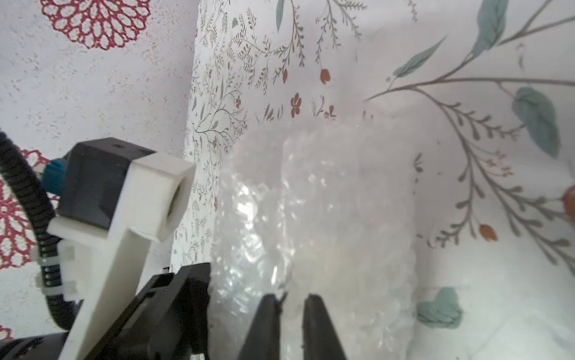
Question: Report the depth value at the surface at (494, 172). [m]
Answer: 0.112 metres.

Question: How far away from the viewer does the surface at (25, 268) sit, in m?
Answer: 0.596 metres.

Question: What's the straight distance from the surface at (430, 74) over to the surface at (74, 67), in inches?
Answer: 23.8 inches.

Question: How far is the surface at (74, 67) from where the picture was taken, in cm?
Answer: 53.0 centimetres.

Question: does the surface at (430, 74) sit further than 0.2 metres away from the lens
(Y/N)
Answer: N.

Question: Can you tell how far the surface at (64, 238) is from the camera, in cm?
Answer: 14.5 centimetres.

